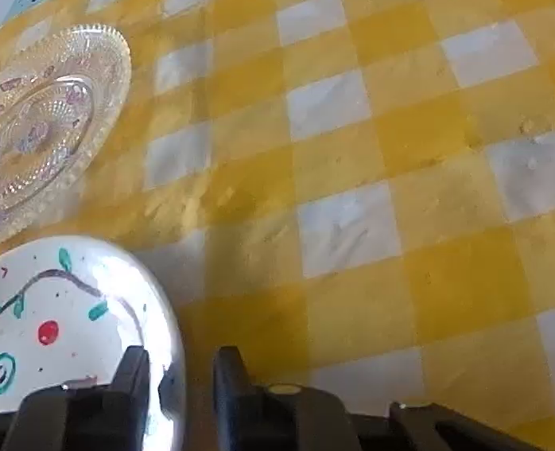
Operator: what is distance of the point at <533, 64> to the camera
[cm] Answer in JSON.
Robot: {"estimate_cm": 18.3}
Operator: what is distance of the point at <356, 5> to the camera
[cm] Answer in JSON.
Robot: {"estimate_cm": 23.7}
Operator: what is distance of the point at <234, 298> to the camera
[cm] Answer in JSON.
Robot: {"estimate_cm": 18.2}
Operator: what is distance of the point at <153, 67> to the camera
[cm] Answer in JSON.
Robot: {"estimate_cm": 27.2}
